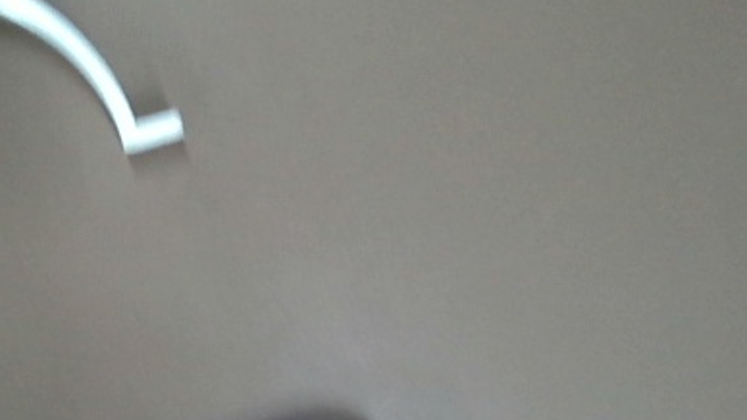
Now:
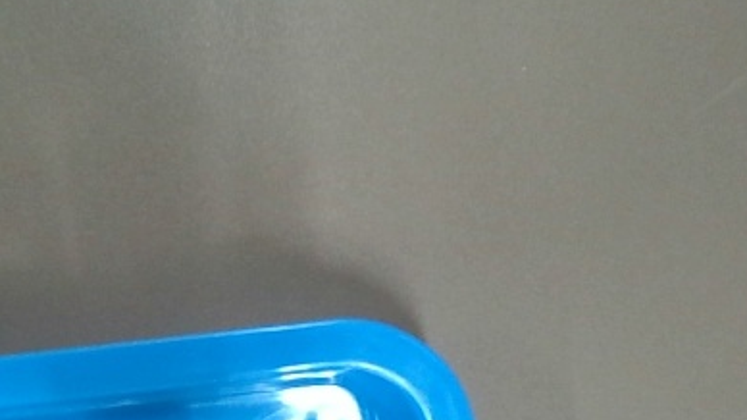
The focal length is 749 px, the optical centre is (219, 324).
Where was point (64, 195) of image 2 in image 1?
[139, 418]
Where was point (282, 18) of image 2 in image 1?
[240, 280]
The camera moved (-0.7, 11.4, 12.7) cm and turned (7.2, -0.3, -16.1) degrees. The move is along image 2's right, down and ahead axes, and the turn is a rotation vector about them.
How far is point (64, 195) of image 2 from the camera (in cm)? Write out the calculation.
Match in image 1: (139, 418)
Lens distortion: small
With the camera's turn undone = (139, 418) rotated by (-7.2, 0.3, 16.1) degrees = (104, 488)
Parallax in y = 488 - 195 = 293 px
Pixels from centre = 488 - 324 = 164 px
Depth = (focal length · move down - pixels from centre · move ahead) / parallax = (749 · 11.4 - 164 · 12.7) / 293 = (8538.6 - 2082.8) / 293 = 6455.8 / 293 = 22.0 cm
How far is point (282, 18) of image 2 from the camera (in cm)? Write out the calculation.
Match in image 1: (240, 280)
Lens distortion: small
With the camera's turn undone = (240, 280) rotated by (-7.2, 0.3, 16.1) degrees = (242, 381)
Parallax in y = 381 - 18 = 363 px
Pixels from centre = 381 - 324 = 57 px
Depth = (focal length · move down - pixels from centre · move ahead) / parallax = (749 · 11.4 - 57 · 12.7) / 363 = (8538.6 - 723.9) / 363 = 7814.7 / 363 = 21.5 cm
